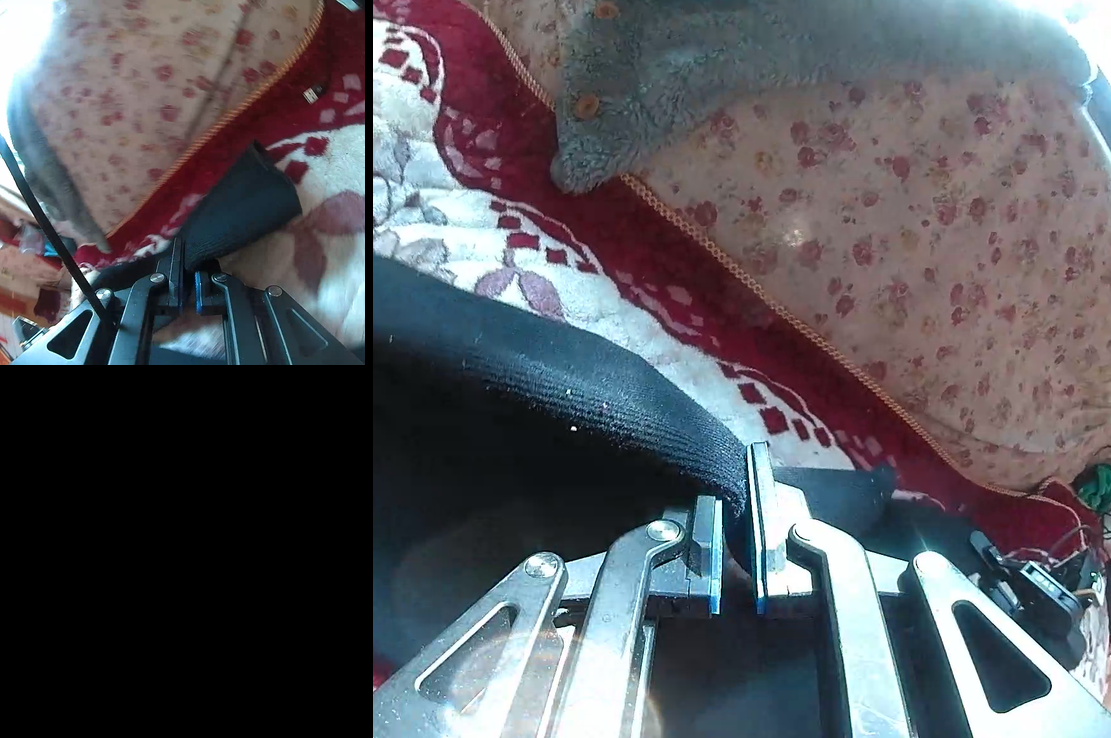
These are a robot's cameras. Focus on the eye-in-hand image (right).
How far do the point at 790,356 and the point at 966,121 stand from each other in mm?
345

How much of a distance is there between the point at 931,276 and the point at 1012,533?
0.45 metres

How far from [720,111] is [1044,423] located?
648 mm

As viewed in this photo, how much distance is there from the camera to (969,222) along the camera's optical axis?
376 mm

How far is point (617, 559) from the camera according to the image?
6.9cm

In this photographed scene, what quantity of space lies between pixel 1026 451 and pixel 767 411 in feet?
1.58

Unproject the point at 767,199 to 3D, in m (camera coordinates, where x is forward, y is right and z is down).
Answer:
(0.358, 0.026, -0.167)

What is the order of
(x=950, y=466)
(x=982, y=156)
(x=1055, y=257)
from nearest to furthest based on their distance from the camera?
(x=982, y=156)
(x=1055, y=257)
(x=950, y=466)

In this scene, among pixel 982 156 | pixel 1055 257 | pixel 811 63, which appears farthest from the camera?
pixel 1055 257

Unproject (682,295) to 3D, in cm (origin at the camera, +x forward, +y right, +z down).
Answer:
(35.8, -5.6, -6.9)

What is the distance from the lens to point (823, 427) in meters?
0.37

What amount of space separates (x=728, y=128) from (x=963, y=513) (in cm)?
58.3

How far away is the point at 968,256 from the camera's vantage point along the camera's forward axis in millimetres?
393

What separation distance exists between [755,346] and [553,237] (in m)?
0.22

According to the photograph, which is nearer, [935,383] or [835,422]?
[835,422]

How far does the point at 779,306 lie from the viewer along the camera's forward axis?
1.309 feet

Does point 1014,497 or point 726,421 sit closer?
point 726,421

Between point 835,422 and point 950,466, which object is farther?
point 950,466

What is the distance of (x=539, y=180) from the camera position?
0.31 meters

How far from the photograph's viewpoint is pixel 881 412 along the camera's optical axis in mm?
447

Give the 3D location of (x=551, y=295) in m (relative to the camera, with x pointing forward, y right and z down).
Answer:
(0.263, -0.141, -0.055)

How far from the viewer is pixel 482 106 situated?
0.26 meters

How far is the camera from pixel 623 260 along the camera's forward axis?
33.7 cm
